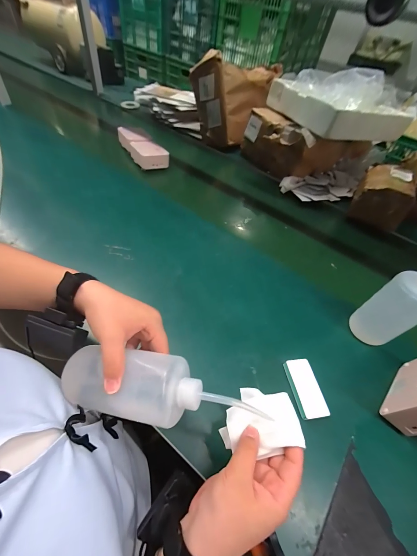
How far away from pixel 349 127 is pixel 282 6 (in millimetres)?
920

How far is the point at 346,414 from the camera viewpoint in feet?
1.23

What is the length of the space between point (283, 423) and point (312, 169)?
0.88 m

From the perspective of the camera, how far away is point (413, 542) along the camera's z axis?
275mm

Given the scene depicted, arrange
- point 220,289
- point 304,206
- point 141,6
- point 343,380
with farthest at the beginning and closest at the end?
point 141,6
point 304,206
point 220,289
point 343,380

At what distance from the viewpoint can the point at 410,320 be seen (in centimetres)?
39.7

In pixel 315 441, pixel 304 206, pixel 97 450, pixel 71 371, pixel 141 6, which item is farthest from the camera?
pixel 141 6

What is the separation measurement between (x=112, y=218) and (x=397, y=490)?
1139 millimetres

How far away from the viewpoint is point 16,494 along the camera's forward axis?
0.16 meters

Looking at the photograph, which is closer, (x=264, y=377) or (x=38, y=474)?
(x=38, y=474)

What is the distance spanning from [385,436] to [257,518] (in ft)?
0.89

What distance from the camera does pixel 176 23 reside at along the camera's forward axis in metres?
1.60

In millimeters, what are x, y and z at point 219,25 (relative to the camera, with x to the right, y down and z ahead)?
(50, -1358, 1400)

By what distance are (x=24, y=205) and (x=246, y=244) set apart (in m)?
1.05

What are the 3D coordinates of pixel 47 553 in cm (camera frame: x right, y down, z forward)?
(-11.6, 19.9, 14.9)

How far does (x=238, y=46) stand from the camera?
142.8 centimetres

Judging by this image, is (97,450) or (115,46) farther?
(115,46)

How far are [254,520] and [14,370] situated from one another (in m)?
0.28

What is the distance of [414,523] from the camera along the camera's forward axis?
28.7 centimetres

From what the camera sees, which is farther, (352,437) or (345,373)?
(345,373)

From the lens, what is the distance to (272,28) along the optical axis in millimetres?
1306

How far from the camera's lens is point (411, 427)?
0.34 meters

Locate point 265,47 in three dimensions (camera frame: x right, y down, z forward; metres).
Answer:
(0.299, -1.219, 1.377)
